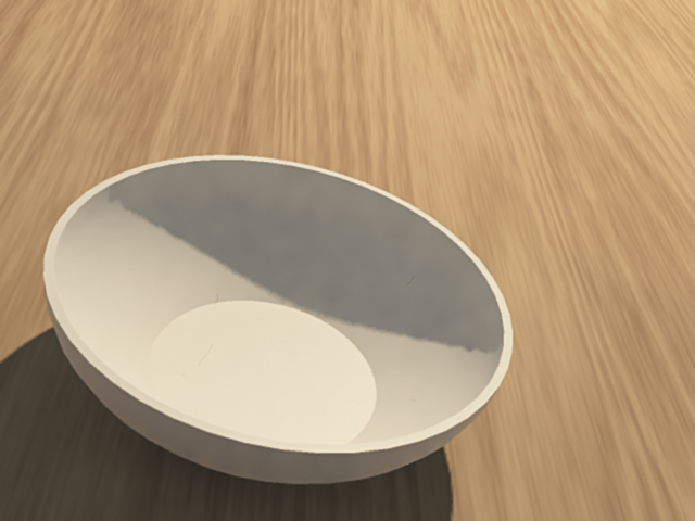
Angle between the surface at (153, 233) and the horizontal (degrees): 53
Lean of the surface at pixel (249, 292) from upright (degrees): 56
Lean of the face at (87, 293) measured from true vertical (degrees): 39
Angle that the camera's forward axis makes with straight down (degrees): 56
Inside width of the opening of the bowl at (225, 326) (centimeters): 12
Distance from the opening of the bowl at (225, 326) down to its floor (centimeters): 4
